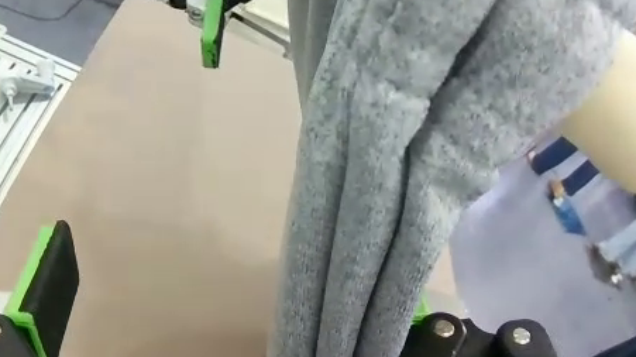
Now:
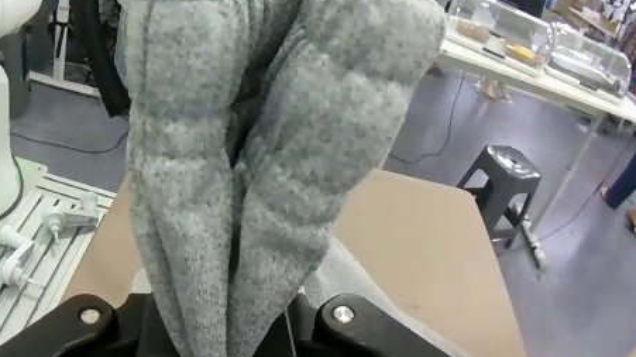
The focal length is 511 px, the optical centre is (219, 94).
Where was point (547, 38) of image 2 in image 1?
out of view
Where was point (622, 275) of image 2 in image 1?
[534, 239]
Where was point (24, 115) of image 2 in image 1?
out of view
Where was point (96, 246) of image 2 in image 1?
[59, 116]
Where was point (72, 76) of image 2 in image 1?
out of view
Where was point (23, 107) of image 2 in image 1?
out of view
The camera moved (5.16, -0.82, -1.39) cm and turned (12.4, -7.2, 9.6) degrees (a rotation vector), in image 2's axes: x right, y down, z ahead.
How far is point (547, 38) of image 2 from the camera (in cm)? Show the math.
Same point in image 1: out of view, so can't triangulate
Depth by eye: about 168.7 cm
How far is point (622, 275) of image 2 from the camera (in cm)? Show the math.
Same point in image 1: (534, 239)
Lens distortion: too large to triangulate
Depth by eye: about 193.5 cm
